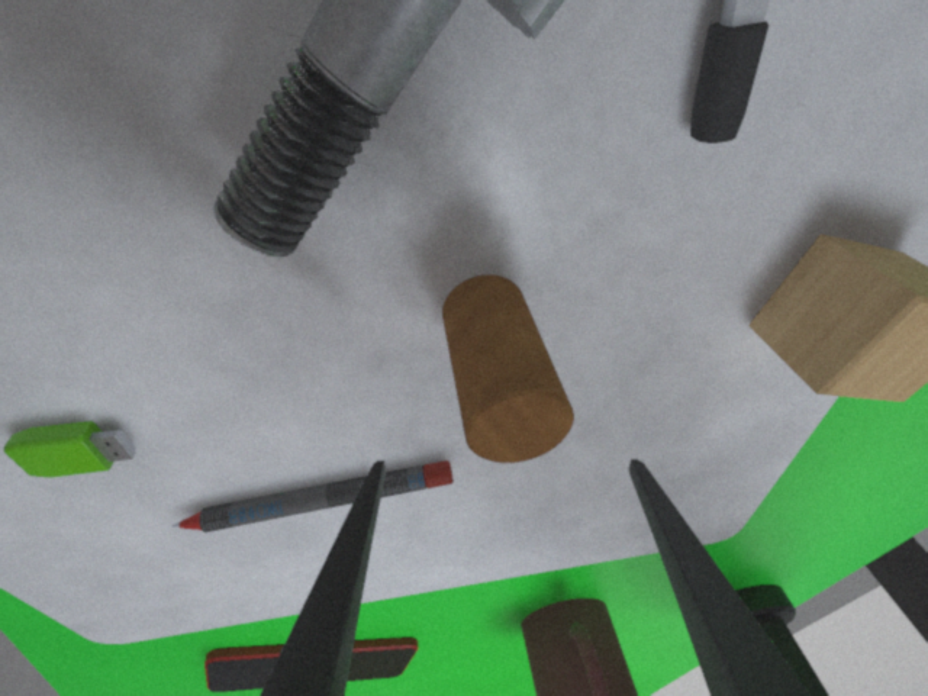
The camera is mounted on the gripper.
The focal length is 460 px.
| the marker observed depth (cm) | 20.7 |
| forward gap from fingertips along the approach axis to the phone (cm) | 7.2 |
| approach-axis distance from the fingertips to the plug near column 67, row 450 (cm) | 2.9 |
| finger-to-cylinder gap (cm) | 2.7 |
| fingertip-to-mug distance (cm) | 29.2 |
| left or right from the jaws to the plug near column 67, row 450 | left |
